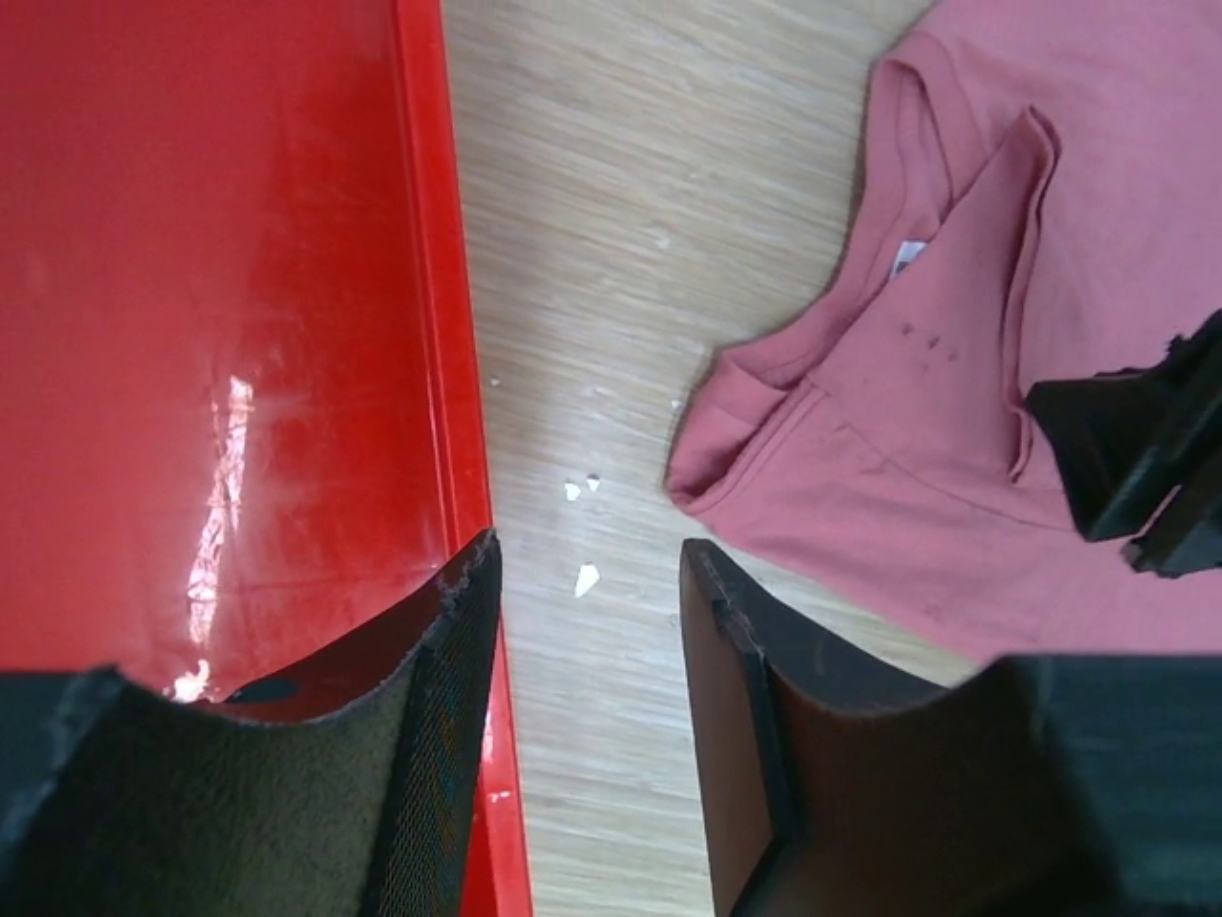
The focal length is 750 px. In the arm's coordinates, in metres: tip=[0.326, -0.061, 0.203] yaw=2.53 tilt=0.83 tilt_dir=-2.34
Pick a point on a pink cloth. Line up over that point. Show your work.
Pink cloth: at (860, 447)
Spot straight below the gripper: (527, 476)
Error right in the image ≈ 0.154 m
Error up in the image ≈ 0.013 m
Image right, in the arm's axes = (cos(yaw), sin(yaw)) = (cos(2.53), sin(2.53)) = (-0.819, 0.574)
Image up, in the arm's axes = (-sin(yaw), cos(yaw)) = (-0.574, -0.819)
Move = error right × image right + error up × image up = 0.154 × (-0.819, 0.574) + 0.013 × (-0.574, -0.819) = (-0.134, 0.078) m
Goal = tip + move = (0.326, -0.061) + (-0.134, 0.078) = (0.192, 0.017) m
Distance to move = √((-0.134)² + 0.078²) = 0.155 m
Lined up to begin with (within 0.02 m)? 0.155 ≥ 0.02, so no
